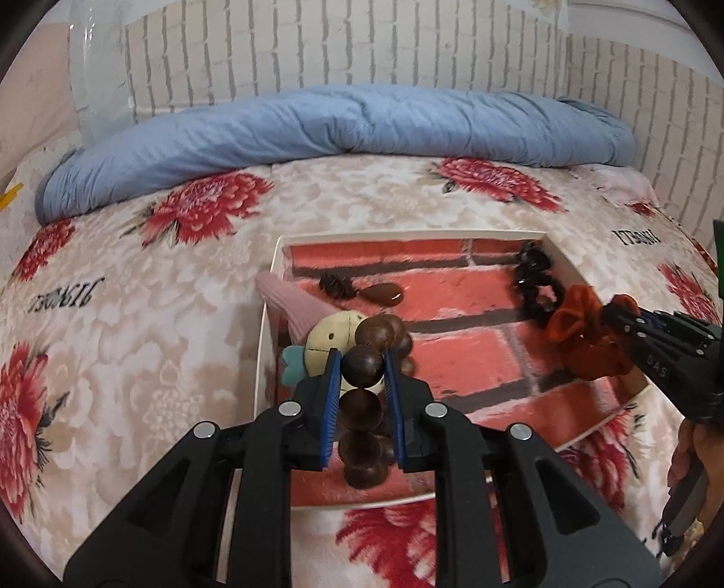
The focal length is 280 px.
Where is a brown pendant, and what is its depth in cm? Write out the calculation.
Pixel: (385, 295)
Endpoints: (358, 294), (403, 294)
Apparent size = 403 - 358 = 45 px
True size ~ 4.0 cm
Depth = focal length * true size / apparent size = 280 * 4.0 / 45 = 24.9 cm
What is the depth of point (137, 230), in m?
0.366
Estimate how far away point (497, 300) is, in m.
0.258
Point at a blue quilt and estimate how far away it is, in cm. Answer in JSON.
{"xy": [511, 127], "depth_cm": 55.3}
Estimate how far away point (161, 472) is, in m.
0.043
